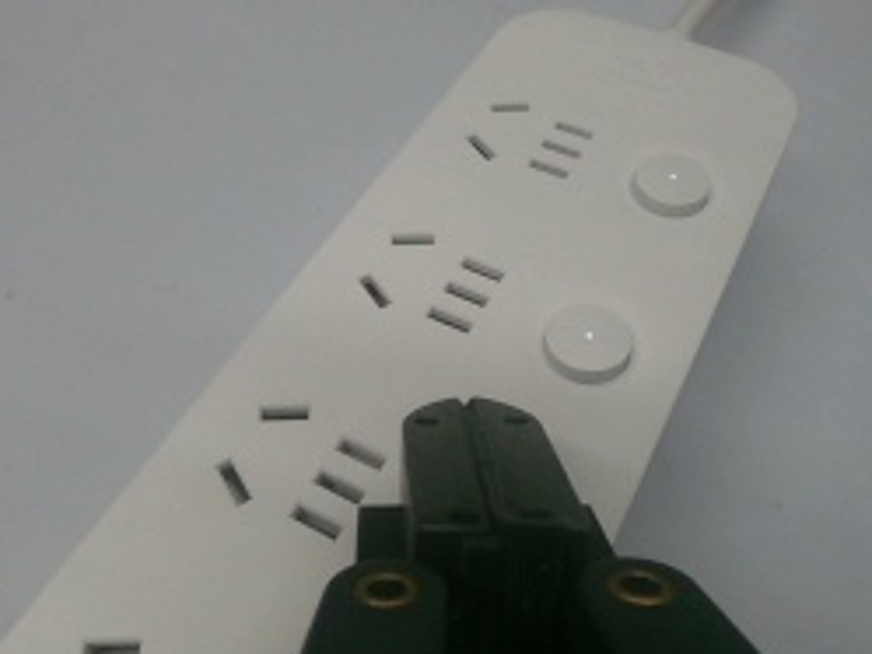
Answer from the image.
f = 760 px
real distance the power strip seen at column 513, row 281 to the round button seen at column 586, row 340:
18 mm
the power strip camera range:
133 mm
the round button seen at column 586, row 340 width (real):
14 mm
